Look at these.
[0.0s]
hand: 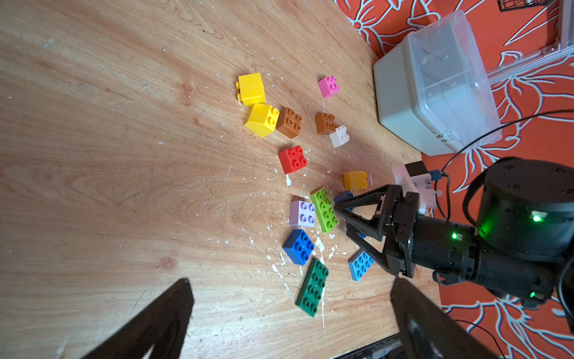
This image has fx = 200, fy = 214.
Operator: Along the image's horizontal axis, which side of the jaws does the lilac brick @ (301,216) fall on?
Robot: right
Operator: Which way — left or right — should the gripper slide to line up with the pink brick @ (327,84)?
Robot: right
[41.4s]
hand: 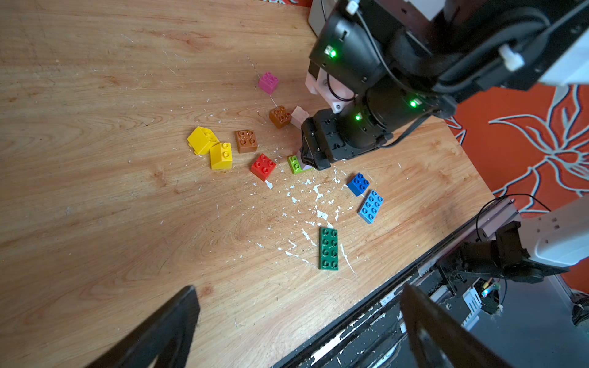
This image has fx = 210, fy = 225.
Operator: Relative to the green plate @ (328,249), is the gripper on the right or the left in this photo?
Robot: left
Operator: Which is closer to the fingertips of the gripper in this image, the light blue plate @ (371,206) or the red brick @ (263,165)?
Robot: the red brick
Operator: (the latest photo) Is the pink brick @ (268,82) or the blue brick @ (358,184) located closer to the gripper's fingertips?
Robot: the blue brick
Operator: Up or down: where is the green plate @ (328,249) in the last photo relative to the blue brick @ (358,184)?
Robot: down
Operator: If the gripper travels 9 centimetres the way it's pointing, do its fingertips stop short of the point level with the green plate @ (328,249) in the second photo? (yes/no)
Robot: yes
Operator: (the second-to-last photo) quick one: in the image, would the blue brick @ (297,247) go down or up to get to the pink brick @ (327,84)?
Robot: up
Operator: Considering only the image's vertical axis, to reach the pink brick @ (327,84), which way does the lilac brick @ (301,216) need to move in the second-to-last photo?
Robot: up
